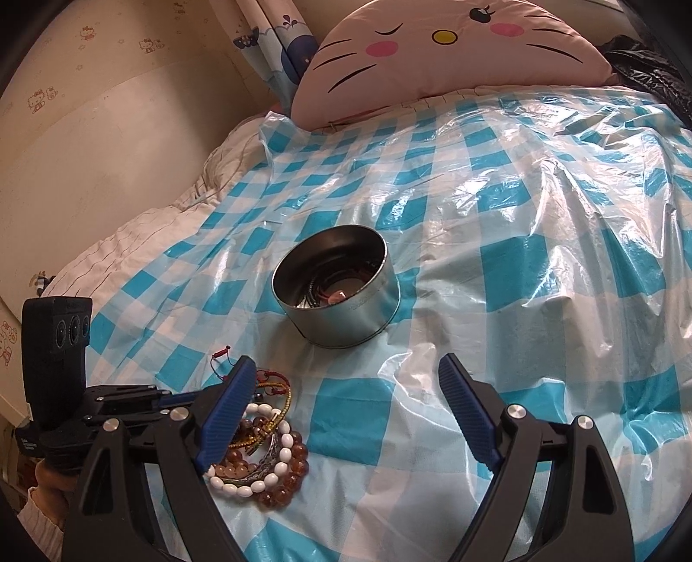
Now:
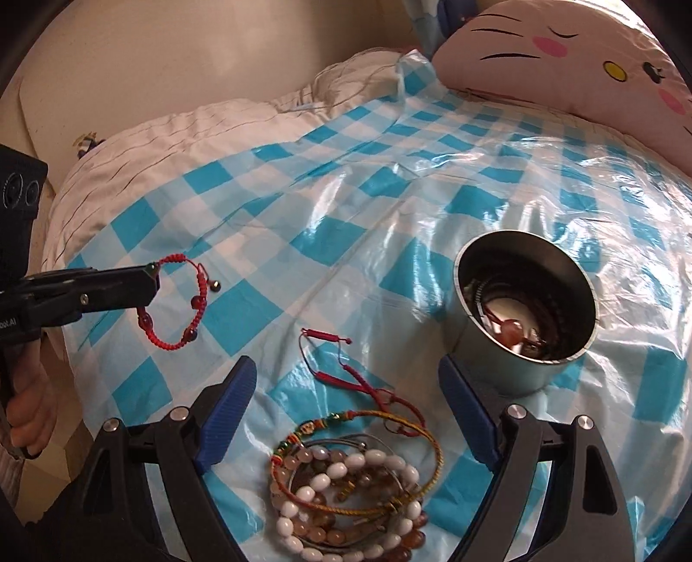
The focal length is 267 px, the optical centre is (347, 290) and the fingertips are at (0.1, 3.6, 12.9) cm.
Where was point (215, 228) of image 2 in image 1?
[153, 318]
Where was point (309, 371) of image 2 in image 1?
[218, 377]
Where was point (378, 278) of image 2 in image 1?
[253, 308]
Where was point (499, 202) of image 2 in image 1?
[335, 214]
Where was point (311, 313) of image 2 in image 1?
[215, 345]
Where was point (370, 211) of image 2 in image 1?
[249, 265]
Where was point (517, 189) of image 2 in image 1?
[353, 196]
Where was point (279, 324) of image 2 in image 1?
[203, 362]
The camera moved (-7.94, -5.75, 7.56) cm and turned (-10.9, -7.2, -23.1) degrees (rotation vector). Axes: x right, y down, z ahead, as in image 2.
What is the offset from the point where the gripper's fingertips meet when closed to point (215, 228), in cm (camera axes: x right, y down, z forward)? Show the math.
In image 1: (153, 318)
Lens distortion: too large to triangulate
Estimated depth ≈ 25.7 cm
Right of the camera ≈ -14.3 cm
Down from the camera ≈ -6.7 cm
Offset = (right, down, depth) − fingertips = (-14.3, -6.7, 25.7) − (0.1, 3.6, 12.9) = (-14.4, -10.3, 12.8) cm
Between the fingers? no
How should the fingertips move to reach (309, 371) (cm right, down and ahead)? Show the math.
In image 1: (218, 377)
Lens distortion: large, but it has little effect on this depth
Corrected for the turn = (218, 377) rotated by (10.9, 7.2, 23.1) degrees = (247, 276)
Parallax in y = 276 − 371 = -95 px
Pixels from centre = 276 − 290 = -14 px
Depth = (focal length × move down − pixels from centre × move ahead) / parallax = (267 × (-5.75) − (-14) × 7.56) / (-95) = (-1535.25 − (-105.84)) / (-95) = -1429.41 / (-95) = 15.0 cm
Right of the camera ≈ -2.3 cm
Down from the camera ≈ 4.8 cm
Offset = (right, down, depth) − fingertips = (-2.3, 4.8, 15.0) − (0.1, 3.6, 12.9) = (-2.4, 1.2, 2.1) cm
Between the fingers? no
